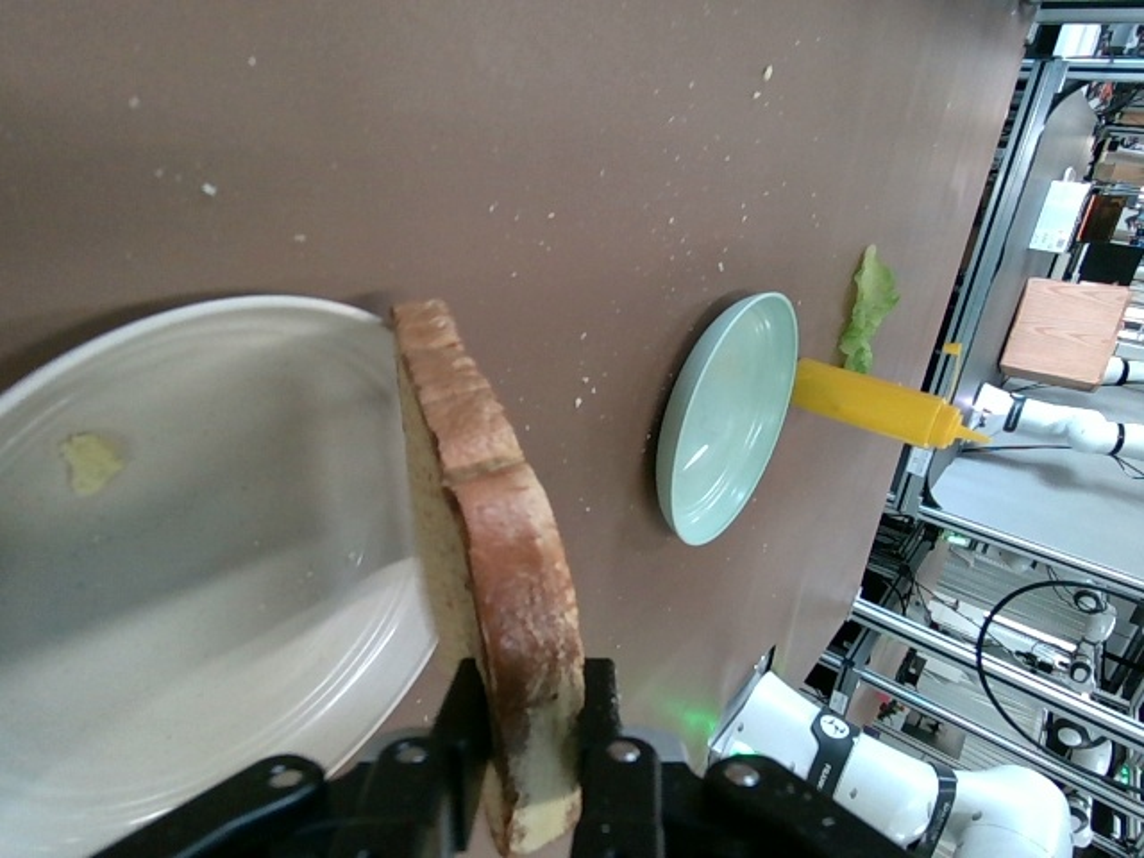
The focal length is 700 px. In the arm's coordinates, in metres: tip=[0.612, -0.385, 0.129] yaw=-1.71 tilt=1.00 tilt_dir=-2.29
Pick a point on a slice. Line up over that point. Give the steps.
Slice: pixel (497, 576)
Spot straight below the gripper: (243, 501)
Offset right in the image: about -0.016 m, after correcting for the viewing angle (in raw pixels, the point is right of the landing spot)
Offset up in the image: about 0.056 m, after correcting for the viewing angle (in raw pixels, the point is below the landing spot)
Image right, in the arm's axes = (cos(yaw), sin(yaw)) = (cos(-1.71), sin(-1.71)) = (-0.139, -0.990)
Image up, in the arm's axes = (-sin(yaw), cos(yaw)) = (0.990, -0.139)
Move = offset right * image right + offset up * image up = -0.016 * (-0.139, -0.990) + 0.056 * (0.990, -0.139) = (0.058, 0.008) m
New position = tip + move = (0.612, -0.385) + (0.058, 0.008) = (0.670, -0.377) m
Length of the move = sqrt(0.058^2 + 0.008^2) = 0.059 m
Lined up to begin with (within 0.02 m)? 0.059 >= 0.02, so no
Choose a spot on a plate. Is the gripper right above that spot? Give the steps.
Plate: pixel (728, 401)
Spot straight below the gripper: (243, 501)
Offset right in the image: about 0.375 m
Offset up in the image: about -0.134 m, after correcting for the viewing angle (in raw pixels, the point is above the landing spot)
Image right, in the arm's axes = (cos(yaw), sin(yaw)) = (cos(-1.71), sin(-1.71)) = (-0.139, -0.990)
Image up, in the arm's axes = (-sin(yaw), cos(yaw)) = (0.990, -0.139)
Move = offset right * image right + offset up * image up = 0.375 * (-0.139, -0.990) + (-0.134) * (0.990, -0.139) = (-0.185, -0.353) m
New position = tip + move = (0.612, -0.385) + (-0.185, -0.353) = (0.427, -0.738) m
Length of the move = sqrt((-0.185)^2 + (-0.353)^2) = 0.399 m
Lined up (within 0.02 m)? 0.399 >= 0.02, so no
